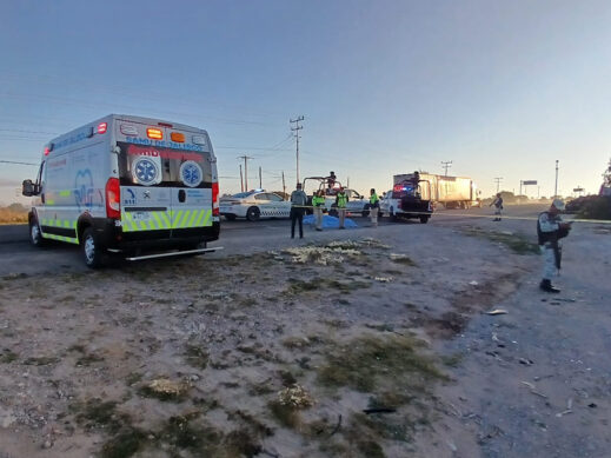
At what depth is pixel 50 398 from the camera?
3131mm

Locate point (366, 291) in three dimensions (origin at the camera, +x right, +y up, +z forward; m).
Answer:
(1.00, -1.02, 6.75)

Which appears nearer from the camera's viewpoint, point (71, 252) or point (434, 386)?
point (434, 386)

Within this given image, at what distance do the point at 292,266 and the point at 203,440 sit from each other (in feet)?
18.4

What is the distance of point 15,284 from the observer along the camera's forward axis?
6090 mm

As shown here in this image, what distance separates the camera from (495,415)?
354 centimetres

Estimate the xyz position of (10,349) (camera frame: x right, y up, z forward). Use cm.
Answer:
(-277, -113, 386)

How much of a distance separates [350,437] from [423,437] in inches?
22.4

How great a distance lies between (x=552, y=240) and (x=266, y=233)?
9.04m

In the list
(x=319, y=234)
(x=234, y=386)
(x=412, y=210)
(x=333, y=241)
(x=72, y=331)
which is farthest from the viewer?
(x=412, y=210)

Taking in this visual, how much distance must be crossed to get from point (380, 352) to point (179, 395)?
2.15 m

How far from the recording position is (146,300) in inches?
221

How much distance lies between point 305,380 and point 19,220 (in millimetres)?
24817

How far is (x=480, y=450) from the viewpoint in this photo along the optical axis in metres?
3.08

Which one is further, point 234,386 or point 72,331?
point 72,331

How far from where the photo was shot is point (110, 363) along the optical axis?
3.74 metres

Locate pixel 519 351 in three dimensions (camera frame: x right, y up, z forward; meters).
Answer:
(2.53, -1.45, 4.91)

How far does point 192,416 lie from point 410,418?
1696 mm

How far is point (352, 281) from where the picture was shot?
7326 millimetres

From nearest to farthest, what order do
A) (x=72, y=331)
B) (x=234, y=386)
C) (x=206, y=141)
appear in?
(x=234, y=386) < (x=72, y=331) < (x=206, y=141)

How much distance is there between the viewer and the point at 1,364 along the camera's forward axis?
356 centimetres

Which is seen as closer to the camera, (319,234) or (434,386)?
(434,386)

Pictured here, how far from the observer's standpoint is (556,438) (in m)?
3.29
